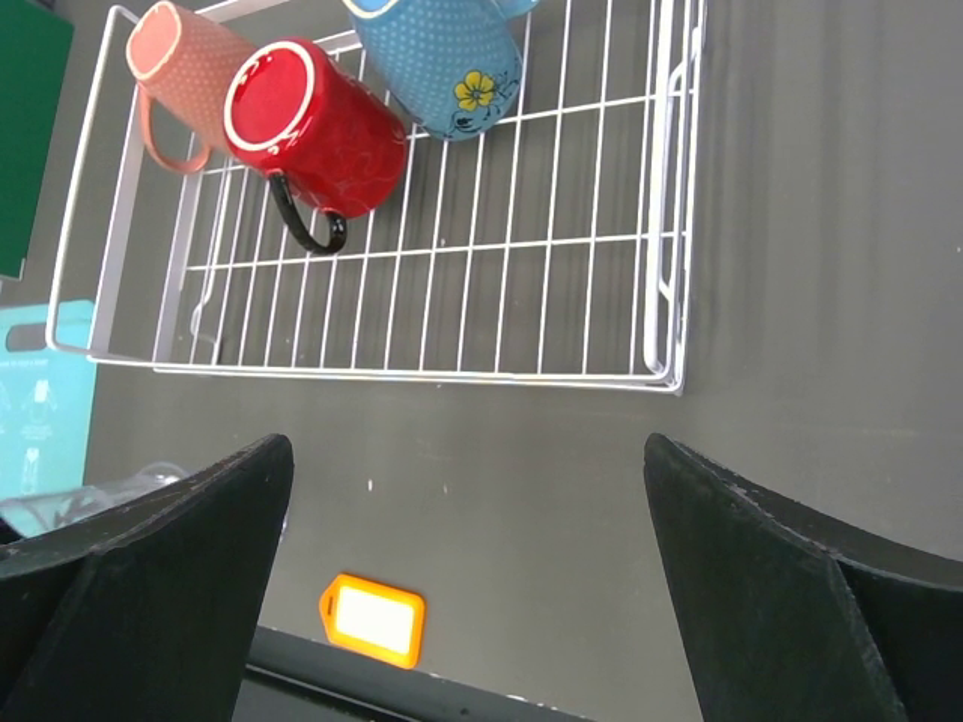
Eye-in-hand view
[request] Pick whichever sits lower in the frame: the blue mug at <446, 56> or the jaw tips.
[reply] the jaw tips
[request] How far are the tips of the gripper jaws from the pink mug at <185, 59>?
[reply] around 35.8 cm
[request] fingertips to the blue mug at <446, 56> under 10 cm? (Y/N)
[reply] N
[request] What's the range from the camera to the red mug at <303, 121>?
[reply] around 33.6 cm
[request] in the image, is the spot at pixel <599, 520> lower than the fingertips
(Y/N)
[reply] Y
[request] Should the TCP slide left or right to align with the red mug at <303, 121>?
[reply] left
